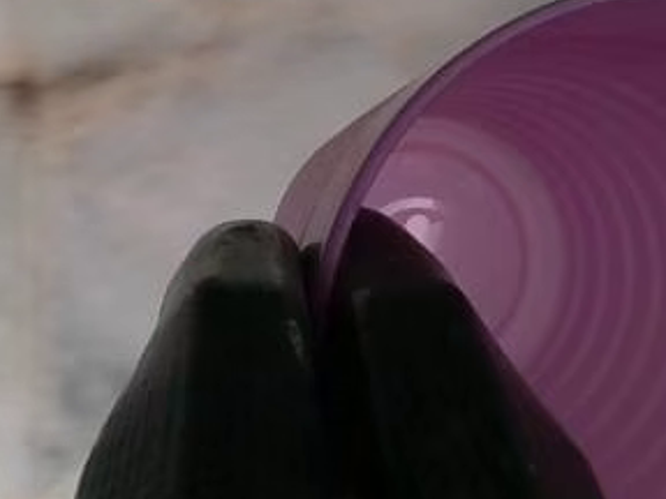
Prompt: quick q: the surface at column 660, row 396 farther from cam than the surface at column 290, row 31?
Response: No.

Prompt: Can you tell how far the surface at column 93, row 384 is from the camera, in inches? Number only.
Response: 27.5

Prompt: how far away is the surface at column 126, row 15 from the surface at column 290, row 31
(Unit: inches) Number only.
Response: 5.3

